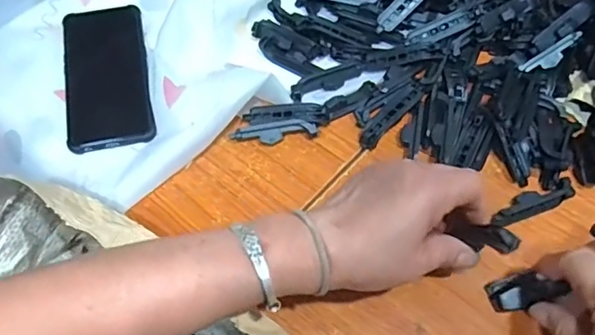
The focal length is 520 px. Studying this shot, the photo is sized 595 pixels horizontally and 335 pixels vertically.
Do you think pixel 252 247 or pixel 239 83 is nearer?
pixel 252 247

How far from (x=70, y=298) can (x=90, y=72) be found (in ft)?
0.917

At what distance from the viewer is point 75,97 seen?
1.527ft

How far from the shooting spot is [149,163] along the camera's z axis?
0.424 m

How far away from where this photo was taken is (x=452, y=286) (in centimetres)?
39.2

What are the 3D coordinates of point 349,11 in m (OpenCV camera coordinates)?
(0.052, -0.154, 0.519)

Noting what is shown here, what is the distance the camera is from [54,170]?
0.438 m

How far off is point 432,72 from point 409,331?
0.766 ft

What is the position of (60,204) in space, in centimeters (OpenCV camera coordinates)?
(-16.5, 2.6, 35.9)

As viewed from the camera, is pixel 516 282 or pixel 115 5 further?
pixel 115 5

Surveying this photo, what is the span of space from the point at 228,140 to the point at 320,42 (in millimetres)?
135

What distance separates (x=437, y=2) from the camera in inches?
20.23

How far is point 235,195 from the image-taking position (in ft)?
1.398

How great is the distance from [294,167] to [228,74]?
9.8 centimetres

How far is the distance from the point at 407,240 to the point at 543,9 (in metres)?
0.302

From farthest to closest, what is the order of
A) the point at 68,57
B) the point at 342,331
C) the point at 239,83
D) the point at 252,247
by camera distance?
the point at 68,57 > the point at 239,83 > the point at 342,331 > the point at 252,247

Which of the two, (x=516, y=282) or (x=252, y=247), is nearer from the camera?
(x=252, y=247)

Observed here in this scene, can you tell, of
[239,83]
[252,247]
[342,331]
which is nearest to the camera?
[252,247]

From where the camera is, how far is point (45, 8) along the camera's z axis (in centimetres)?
50.5

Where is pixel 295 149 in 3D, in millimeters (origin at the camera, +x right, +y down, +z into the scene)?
(-2, -16, 454)

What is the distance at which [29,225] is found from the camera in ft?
1.373

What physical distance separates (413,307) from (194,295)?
6.77 inches

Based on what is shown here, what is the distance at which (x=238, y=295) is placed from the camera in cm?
30.1
